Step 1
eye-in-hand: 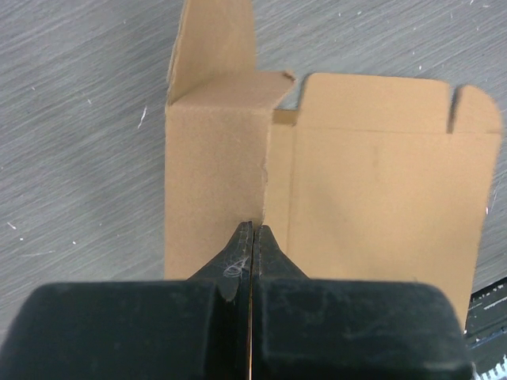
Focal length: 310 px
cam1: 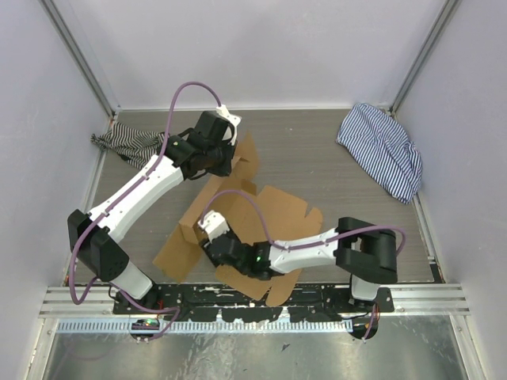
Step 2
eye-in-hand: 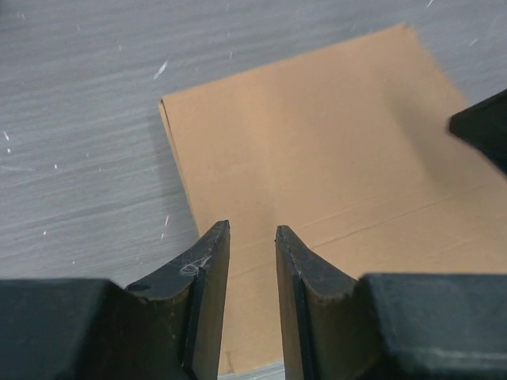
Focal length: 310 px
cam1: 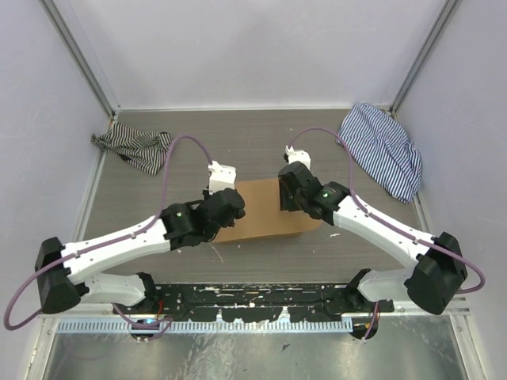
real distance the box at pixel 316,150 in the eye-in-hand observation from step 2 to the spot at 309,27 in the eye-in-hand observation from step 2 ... 18.4 cm
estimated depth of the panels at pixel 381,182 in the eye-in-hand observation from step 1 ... 35.9 cm
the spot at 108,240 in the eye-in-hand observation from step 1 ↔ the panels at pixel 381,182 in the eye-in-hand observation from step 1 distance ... 31.8 cm
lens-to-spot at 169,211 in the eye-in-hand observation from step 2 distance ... 33.9 cm
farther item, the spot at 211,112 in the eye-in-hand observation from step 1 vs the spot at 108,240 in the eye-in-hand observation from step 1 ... The spot at 108,240 in the eye-in-hand observation from step 1
